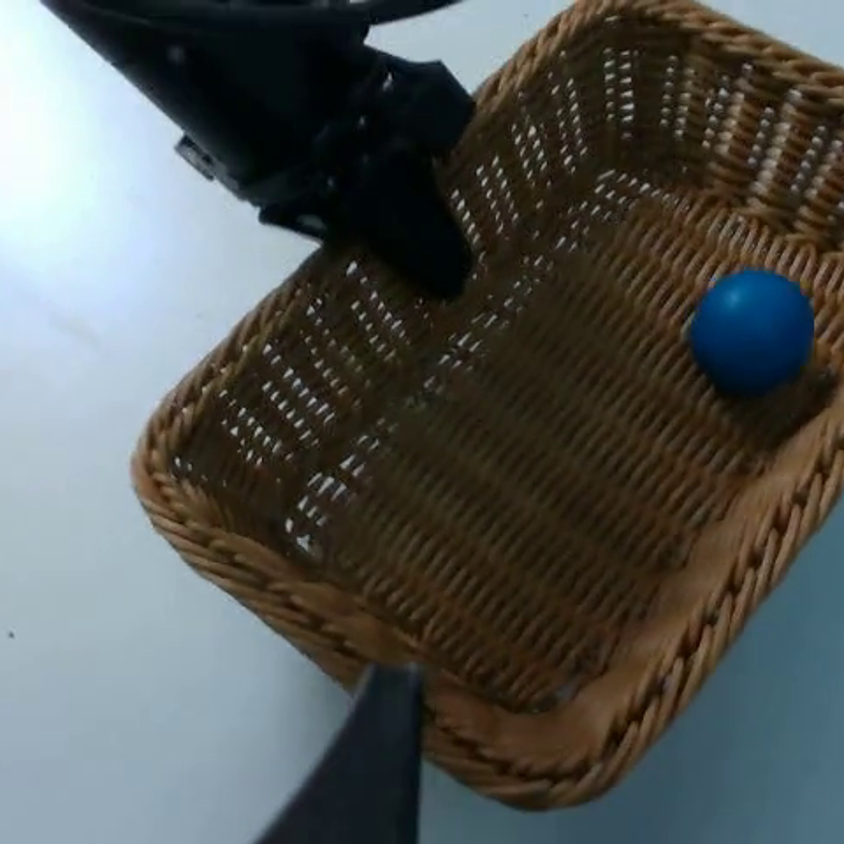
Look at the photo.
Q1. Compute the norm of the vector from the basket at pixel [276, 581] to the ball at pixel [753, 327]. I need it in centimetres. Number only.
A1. 21.2

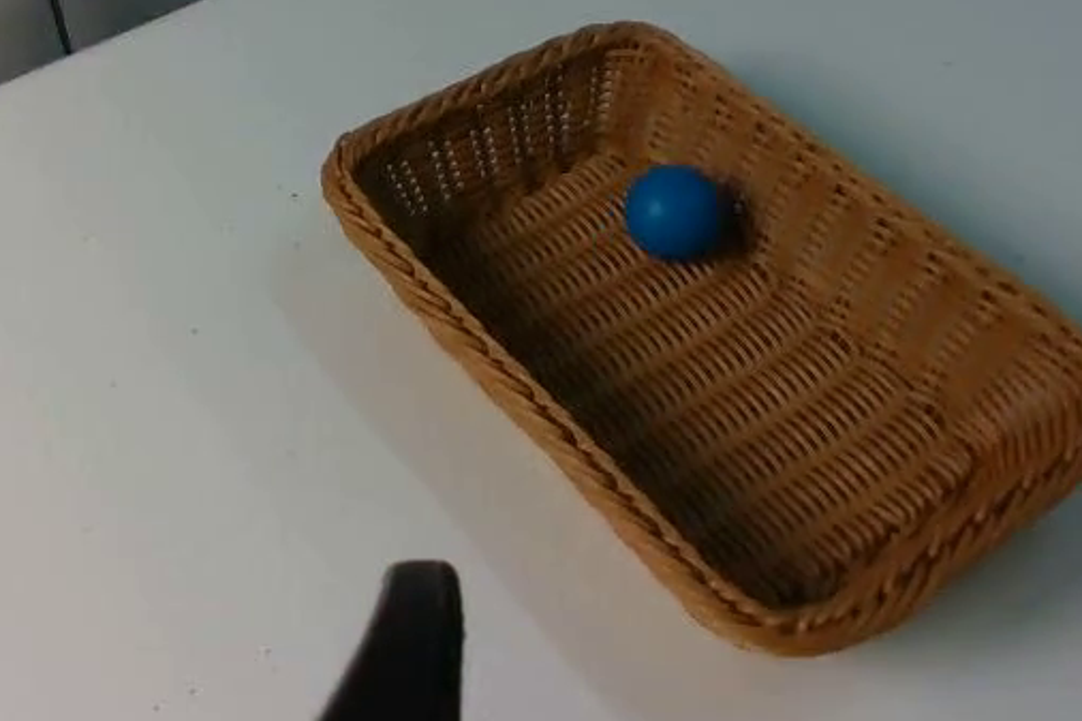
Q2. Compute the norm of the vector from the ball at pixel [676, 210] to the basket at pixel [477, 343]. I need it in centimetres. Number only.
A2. 13.0

